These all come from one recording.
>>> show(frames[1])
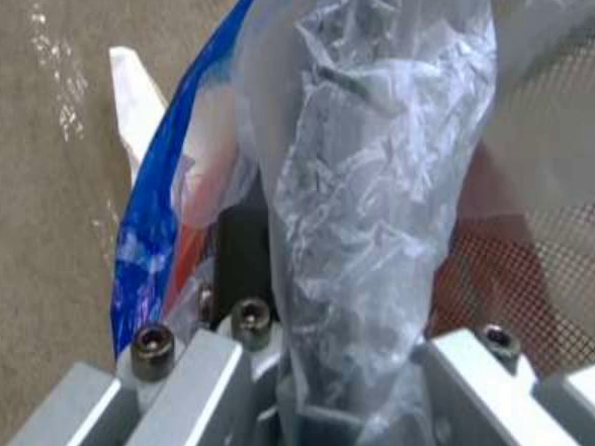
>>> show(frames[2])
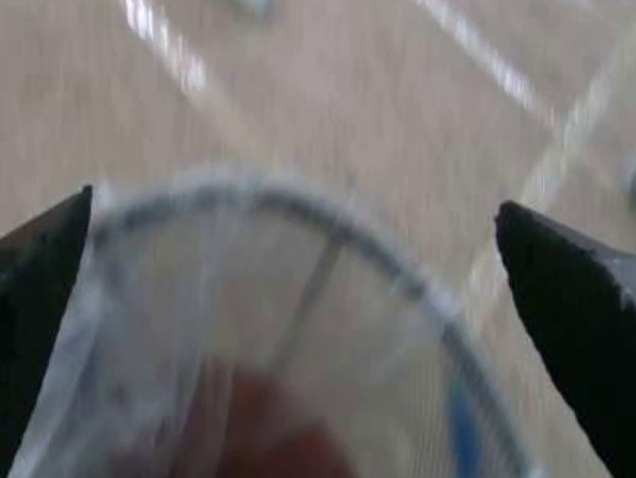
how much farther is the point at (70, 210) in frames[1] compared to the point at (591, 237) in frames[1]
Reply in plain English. Depth difference is 229 millimeters.
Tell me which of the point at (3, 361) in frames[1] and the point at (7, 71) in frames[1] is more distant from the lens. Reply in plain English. The point at (7, 71) in frames[1] is more distant.
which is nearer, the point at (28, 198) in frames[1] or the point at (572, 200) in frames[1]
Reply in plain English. The point at (572, 200) in frames[1] is nearer.
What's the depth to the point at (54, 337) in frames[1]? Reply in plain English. About 410 millimeters.
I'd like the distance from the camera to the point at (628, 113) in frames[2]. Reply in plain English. Approximately 1112 millimeters.
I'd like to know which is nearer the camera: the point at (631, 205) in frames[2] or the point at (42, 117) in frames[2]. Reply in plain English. The nearer one is the point at (42, 117) in frames[2].
